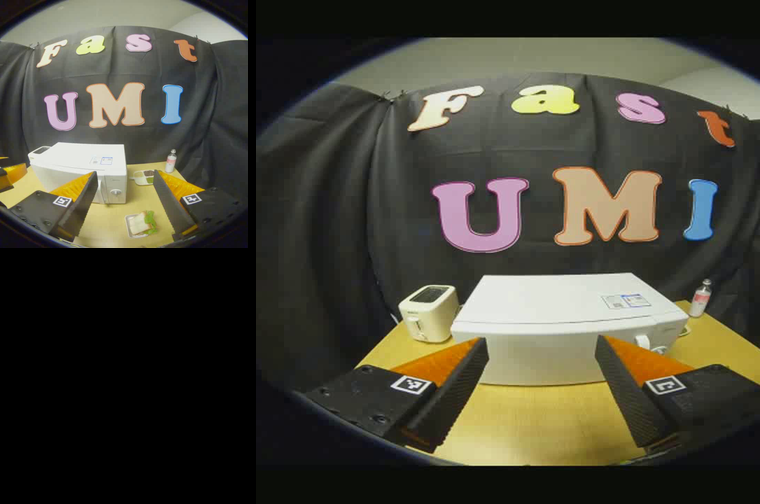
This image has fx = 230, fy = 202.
distance camera to the toaster seen at (429, 311): 55.7 centimeters
the microwave oven seen at (570, 329) depth estimate: 30.8 centimeters
depth gap pixel (568, 137) vs pixel (597, 314): 26.2 centimeters
depth to pixel (529, 207): 65.9 centimeters
